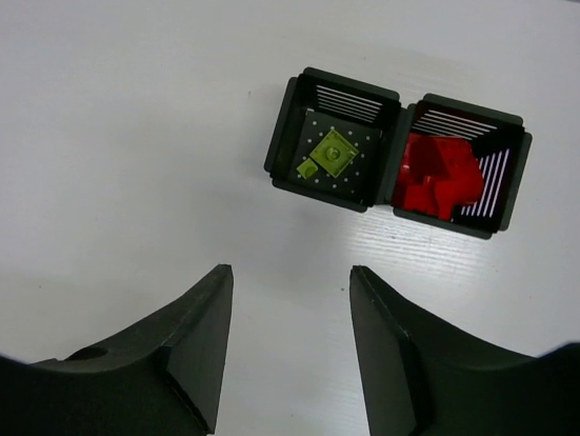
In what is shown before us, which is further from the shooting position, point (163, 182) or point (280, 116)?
point (163, 182)

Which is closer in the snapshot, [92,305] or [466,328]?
[466,328]

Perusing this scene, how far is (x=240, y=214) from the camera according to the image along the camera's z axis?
39.8cm

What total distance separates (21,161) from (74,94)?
87mm

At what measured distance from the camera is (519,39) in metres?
0.370

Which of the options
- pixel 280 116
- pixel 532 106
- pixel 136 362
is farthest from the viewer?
pixel 532 106

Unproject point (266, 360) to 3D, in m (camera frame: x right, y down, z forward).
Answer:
(-0.022, 0.137, 0.401)

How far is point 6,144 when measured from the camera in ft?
1.370

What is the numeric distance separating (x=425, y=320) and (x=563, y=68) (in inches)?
15.21

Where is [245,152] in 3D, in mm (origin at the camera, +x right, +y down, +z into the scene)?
(-42, -63, 396)

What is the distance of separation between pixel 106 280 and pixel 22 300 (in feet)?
0.303

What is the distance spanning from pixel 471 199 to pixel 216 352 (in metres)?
0.272

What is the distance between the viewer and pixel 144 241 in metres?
0.408

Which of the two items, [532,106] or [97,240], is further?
[97,240]

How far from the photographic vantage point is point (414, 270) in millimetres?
385

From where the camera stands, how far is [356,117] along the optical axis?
36.4 cm

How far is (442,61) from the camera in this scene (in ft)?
1.235

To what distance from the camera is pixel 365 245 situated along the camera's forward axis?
38.8cm

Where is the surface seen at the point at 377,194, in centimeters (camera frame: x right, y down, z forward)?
(6.0, -1.6, 28.5)

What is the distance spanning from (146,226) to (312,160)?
6.84 inches

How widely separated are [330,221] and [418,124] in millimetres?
117

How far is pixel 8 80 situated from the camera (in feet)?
1.362

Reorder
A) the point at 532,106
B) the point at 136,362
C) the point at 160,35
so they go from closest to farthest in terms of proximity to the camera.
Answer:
the point at 136,362 → the point at 532,106 → the point at 160,35
